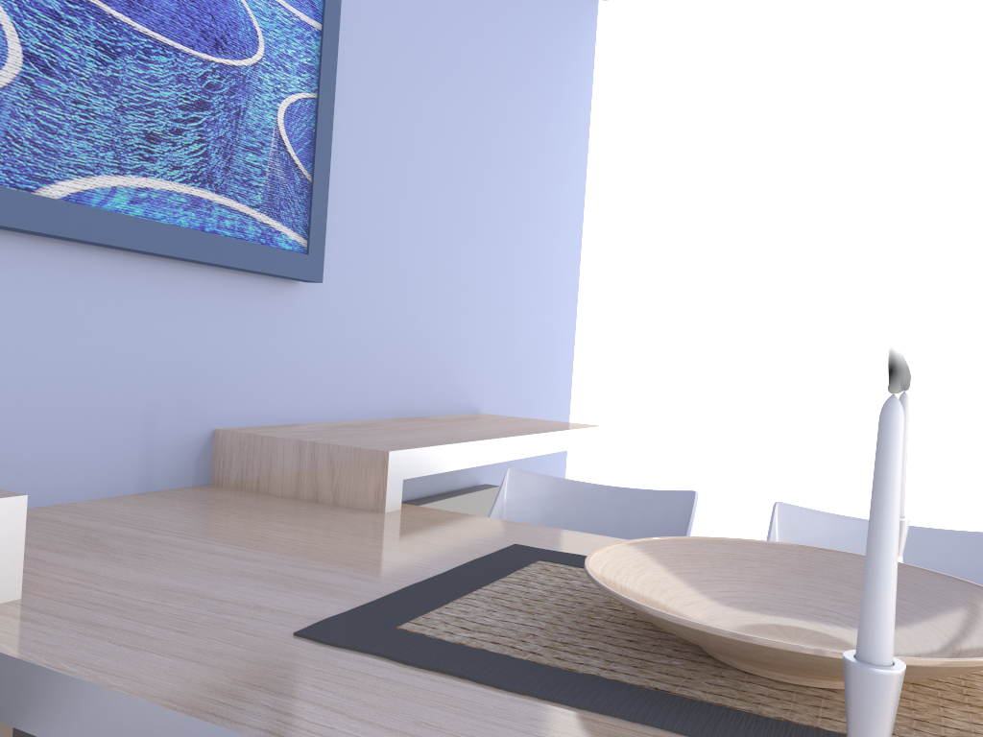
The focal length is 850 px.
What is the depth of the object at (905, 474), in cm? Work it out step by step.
Endpoints: (905, 391), (903, 560)
Physical span: about 25.6 cm
Span in pixels = sqrt((905 - 903)^2 + (560 - 391)^2) = 169 px
Distance from the camera = focal length * physical span / span in pixels = 850 * 25.6 / 169 = 128.8 cm
